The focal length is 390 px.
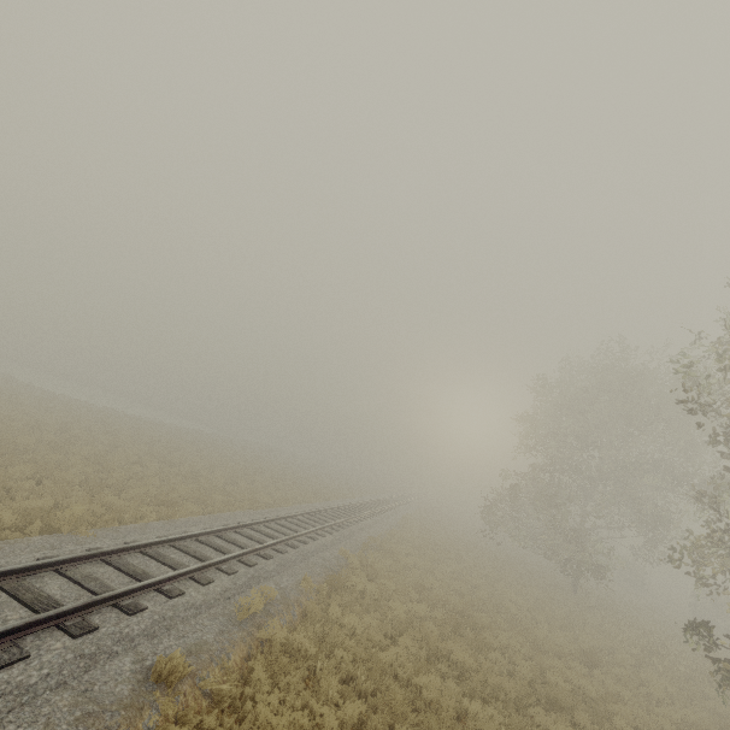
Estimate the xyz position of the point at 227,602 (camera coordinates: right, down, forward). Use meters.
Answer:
(-3.18, 5.51, 8.83)

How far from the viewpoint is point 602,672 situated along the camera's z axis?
534 inches

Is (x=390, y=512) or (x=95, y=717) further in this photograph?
(x=390, y=512)

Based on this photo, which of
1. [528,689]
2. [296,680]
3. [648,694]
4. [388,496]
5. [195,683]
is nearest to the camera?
[195,683]

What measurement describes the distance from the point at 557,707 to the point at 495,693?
1.88m

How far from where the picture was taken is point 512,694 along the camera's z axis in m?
9.20

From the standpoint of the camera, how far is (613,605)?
26.1 m

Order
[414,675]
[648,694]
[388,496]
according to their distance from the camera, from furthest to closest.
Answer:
1. [388,496]
2. [648,694]
3. [414,675]

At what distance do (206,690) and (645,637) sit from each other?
2247cm

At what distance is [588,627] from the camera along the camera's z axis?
702 inches

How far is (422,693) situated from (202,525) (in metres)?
8.51

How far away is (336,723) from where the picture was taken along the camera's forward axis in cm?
616

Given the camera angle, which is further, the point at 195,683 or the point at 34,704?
the point at 195,683

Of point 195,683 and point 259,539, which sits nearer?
point 195,683

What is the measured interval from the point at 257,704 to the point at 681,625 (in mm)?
33200

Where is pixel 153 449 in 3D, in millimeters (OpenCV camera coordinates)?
(-13595, 5553, 24720)

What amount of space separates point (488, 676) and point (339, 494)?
26581 mm

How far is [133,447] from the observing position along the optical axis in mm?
23925

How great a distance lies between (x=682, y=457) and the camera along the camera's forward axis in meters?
28.0

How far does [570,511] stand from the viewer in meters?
23.4

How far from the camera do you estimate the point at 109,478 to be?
16023 millimetres
